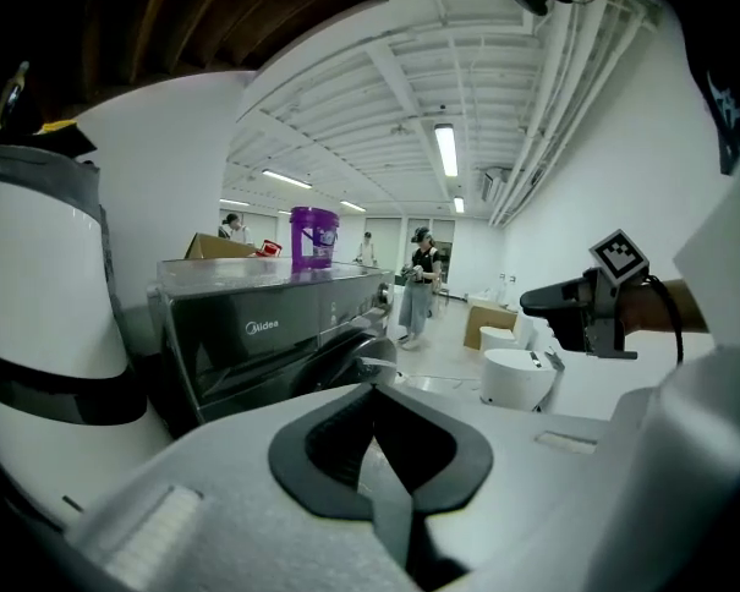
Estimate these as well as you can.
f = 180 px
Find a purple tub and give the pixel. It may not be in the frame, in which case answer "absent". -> (312, 240)
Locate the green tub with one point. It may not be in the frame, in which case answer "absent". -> absent
